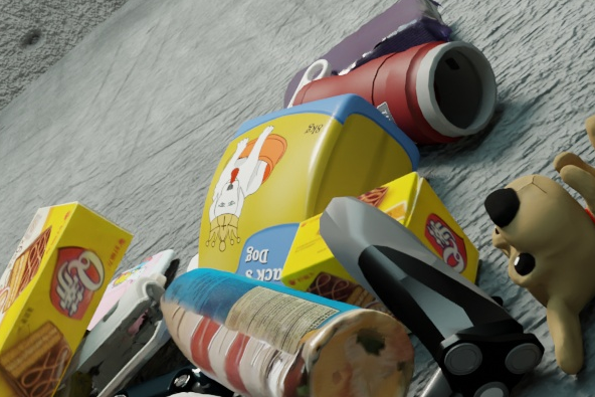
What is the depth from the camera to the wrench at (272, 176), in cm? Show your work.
Edge pixels: (334, 107), (203, 265)
Actual size across the view ≈ 20.0 cm
Size in pixels = √((334 - 203)² + (265 - 107)²) = 205 px
Focal length ≈ 920 px
Distance from the camera = focal length · actual size / size in pixels = 920 · 20.0 / 205 = 89.8 cm
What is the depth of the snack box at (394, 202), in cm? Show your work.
Edge pixels: (281, 279), (465, 233)
Actual size across the view ≈ 13.0 cm
Size in pixels = √((465 - 281)² + (279 - 233)²) = 190 px
Distance from the camera = focal length · actual size / size in pixels = 920 · 13.0 / 190 = 62.9 cm
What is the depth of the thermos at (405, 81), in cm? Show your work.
Edge pixels: (288, 106), (475, 46)
Actual size across the view ≈ 17.6 cm
Size in pixels = √((475 - 288)² + (106 - 46)²) = 196 px
Distance from the camera = focal length · actual size / size in pixels = 920 · 17.6 / 196 = 82.6 cm
